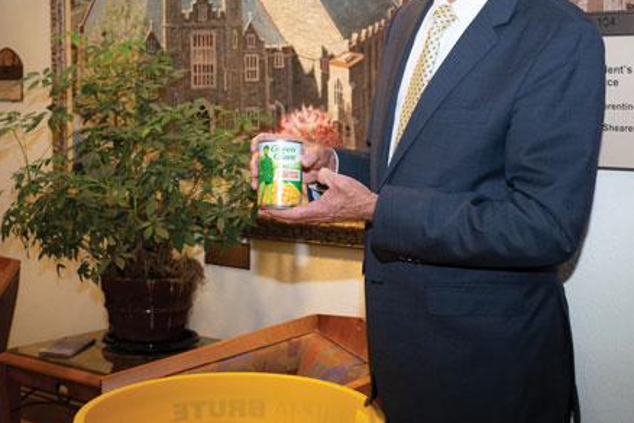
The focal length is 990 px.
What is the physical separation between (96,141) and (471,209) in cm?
161

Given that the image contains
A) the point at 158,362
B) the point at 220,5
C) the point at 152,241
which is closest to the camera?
the point at 158,362

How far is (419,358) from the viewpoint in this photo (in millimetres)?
1618

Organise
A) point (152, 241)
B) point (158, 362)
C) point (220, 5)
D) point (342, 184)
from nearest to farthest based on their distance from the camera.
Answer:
point (342, 184)
point (158, 362)
point (152, 241)
point (220, 5)

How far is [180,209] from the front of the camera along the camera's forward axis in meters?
2.75

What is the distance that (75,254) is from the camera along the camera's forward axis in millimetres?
2894

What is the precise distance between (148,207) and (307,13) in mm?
1008

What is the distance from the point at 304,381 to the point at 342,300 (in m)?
1.65

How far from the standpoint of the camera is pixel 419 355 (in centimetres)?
162

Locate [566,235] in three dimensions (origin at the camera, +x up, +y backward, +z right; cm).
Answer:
(-3, -149, 37)

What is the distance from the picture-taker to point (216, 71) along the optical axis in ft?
11.8

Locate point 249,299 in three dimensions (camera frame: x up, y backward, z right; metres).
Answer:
(-0.32, -3.58, -0.24)

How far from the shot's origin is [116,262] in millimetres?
2755

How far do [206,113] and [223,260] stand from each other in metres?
0.60

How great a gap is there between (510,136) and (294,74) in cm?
194

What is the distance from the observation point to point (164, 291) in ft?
9.57

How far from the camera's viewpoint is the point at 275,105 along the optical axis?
11.3 ft

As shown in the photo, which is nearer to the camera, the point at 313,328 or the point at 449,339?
the point at 449,339

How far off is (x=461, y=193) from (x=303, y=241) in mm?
1872

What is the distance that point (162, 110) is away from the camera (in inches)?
111

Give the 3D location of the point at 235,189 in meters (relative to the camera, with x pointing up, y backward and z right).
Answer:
(0.06, -2.79, -0.23)

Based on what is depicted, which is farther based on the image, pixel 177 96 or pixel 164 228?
pixel 177 96

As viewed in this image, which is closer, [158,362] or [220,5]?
[158,362]
